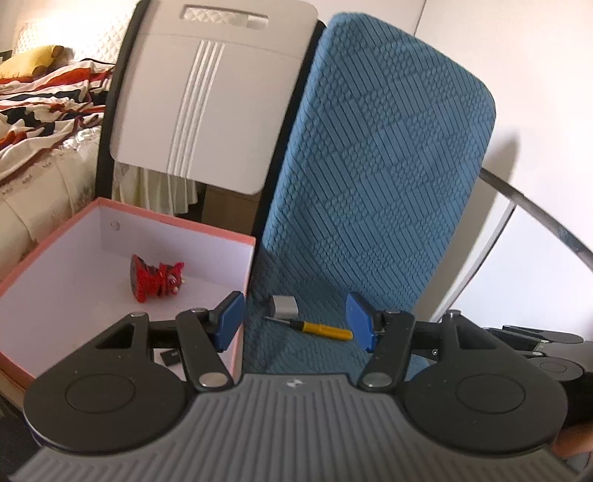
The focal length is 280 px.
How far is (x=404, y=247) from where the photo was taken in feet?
1.615

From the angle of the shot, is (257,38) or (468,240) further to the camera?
(468,240)

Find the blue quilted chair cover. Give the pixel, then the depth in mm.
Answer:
[371,185], 433 mm

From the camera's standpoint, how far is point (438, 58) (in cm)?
35.0

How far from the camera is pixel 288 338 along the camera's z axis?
1.446 ft

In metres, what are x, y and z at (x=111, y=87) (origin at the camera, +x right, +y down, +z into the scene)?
(-0.327, -0.256, 0.353)

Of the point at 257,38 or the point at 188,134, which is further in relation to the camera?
the point at 188,134

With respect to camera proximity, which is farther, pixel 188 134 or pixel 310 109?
pixel 188 134

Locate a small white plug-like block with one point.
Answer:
(284, 306)

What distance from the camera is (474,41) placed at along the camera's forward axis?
62.2 cm

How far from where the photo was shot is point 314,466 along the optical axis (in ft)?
0.118

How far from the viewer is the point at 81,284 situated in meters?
0.360

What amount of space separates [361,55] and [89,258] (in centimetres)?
57.3

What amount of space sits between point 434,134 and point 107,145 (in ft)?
1.895

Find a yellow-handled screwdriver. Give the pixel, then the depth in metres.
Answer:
(321, 328), 0.465 metres

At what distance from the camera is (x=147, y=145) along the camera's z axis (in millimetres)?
408

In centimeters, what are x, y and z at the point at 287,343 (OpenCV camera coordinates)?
(-1.7, 18.1, 42.8)

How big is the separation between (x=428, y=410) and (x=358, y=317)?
0.072 m

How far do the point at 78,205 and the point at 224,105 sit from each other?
1.046ft

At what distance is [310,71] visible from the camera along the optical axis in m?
0.355
